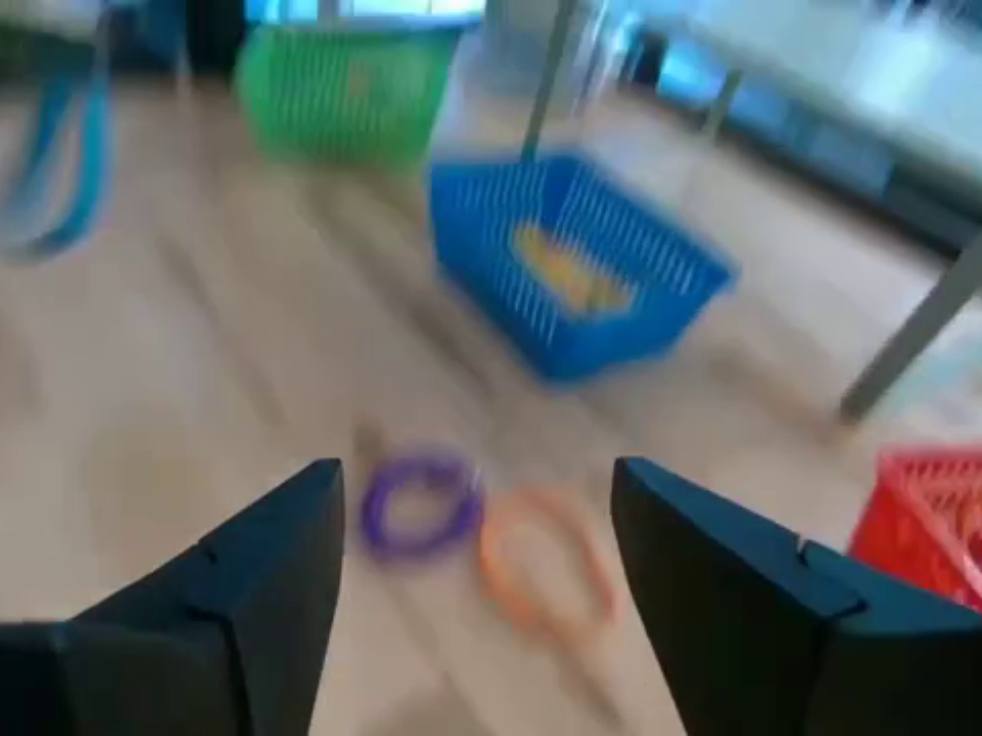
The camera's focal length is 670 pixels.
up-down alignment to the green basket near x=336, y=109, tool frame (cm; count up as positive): 6.2
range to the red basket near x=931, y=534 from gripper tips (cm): 22.0
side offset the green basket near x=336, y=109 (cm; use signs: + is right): -7.8
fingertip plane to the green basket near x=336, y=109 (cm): 41.6
